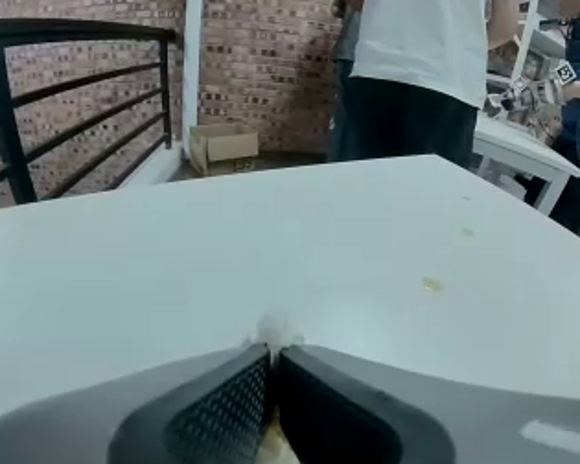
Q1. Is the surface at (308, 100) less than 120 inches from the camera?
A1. Yes.

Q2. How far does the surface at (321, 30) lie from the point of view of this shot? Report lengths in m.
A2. Approximately 1.729 metres.

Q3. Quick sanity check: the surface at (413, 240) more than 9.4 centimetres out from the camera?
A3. Yes.

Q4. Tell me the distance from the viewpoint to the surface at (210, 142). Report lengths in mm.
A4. Approximately 1685 millimetres.

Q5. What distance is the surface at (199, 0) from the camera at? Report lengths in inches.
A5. Approximately 56.6 inches.

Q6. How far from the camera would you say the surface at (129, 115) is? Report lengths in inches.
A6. Approximately 77.4 inches.

